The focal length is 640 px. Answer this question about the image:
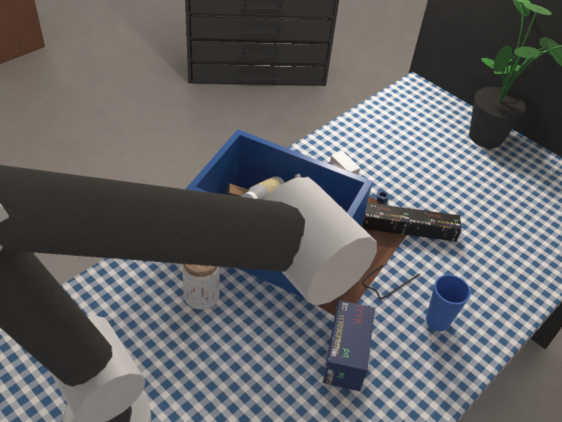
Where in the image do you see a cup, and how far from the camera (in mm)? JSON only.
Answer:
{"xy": [443, 309], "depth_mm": 1152}

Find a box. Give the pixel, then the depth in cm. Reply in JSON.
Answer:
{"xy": [412, 221], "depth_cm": 134.7}

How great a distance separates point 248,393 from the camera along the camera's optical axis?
43.19 inches

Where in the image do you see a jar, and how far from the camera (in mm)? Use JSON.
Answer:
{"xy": [200, 285], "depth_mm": 1144}

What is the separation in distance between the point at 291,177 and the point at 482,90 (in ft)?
1.938

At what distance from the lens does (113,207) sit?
0.610 m

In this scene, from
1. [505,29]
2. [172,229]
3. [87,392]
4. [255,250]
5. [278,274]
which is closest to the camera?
[172,229]

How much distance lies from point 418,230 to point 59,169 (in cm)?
148.6

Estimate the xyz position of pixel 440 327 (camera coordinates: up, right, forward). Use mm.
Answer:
(-220, 301, 1202)

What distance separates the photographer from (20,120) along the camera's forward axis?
2500 mm

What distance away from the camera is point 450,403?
1.112 metres

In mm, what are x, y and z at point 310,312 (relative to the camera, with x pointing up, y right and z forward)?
(-195, 56, 1220)

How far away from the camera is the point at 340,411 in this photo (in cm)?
108.7

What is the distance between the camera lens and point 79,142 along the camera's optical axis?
2.436 metres

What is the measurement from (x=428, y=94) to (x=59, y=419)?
1.225 meters

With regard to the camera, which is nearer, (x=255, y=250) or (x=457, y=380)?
(x=255, y=250)

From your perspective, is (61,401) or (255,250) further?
(61,401)

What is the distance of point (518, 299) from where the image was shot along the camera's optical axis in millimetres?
1280

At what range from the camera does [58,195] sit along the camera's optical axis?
1.932ft

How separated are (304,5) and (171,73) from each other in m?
0.669
